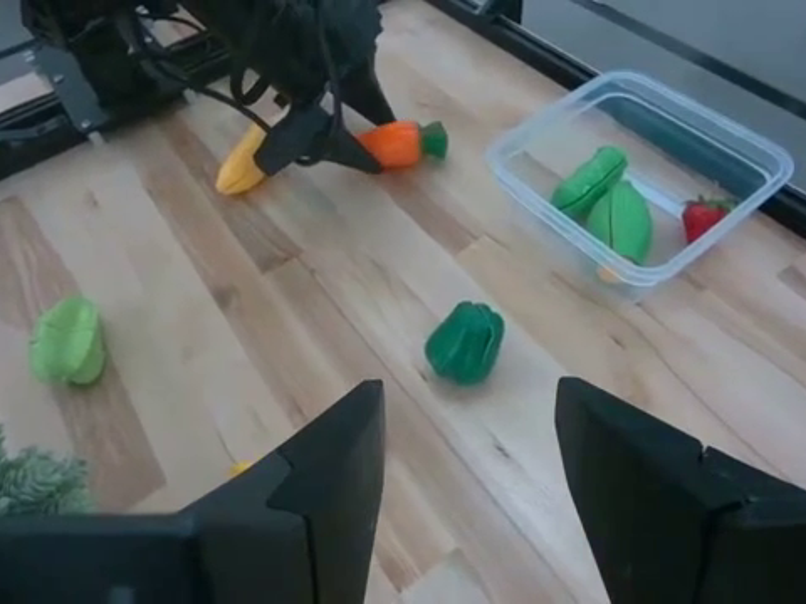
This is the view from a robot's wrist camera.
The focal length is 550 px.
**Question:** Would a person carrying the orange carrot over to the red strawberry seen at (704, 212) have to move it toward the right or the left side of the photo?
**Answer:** Right

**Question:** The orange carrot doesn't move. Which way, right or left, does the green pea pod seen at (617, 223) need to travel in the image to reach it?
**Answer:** Left

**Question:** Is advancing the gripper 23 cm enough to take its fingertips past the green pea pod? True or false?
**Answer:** False

